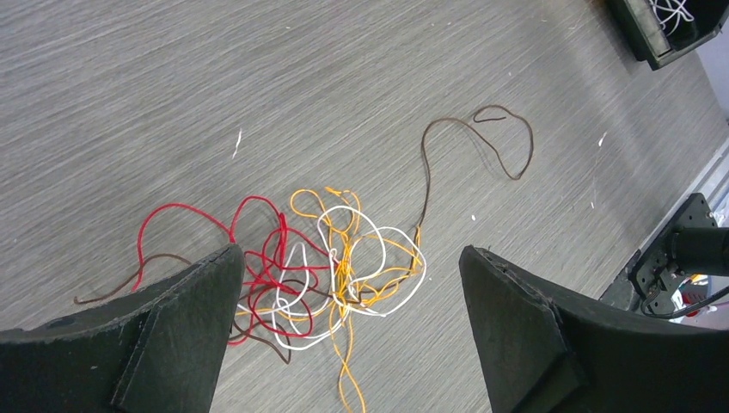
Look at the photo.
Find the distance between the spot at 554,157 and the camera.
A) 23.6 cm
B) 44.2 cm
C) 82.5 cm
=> B
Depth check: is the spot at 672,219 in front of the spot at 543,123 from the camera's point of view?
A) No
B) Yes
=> A
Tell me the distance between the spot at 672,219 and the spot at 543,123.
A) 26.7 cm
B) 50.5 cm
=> A
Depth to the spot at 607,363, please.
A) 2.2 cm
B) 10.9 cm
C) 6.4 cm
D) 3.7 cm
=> C
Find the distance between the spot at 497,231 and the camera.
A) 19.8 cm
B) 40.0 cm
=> B
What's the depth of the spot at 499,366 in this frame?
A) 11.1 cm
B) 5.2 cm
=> A
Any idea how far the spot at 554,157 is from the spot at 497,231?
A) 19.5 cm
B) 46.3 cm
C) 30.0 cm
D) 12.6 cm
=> D
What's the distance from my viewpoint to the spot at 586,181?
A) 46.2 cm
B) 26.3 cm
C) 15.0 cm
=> A
